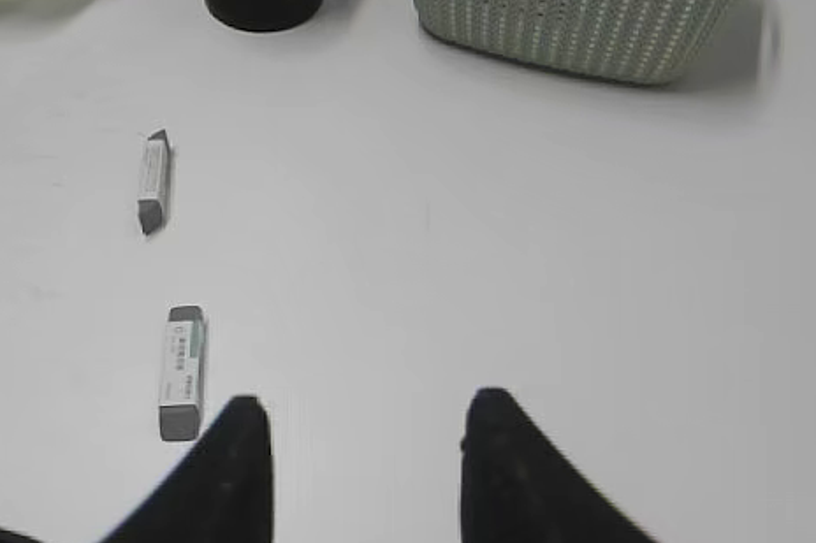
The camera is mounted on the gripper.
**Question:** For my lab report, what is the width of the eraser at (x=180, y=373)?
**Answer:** 18 mm

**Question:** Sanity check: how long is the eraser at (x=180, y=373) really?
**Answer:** 62 mm

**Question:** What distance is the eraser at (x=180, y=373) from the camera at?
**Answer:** 361 mm

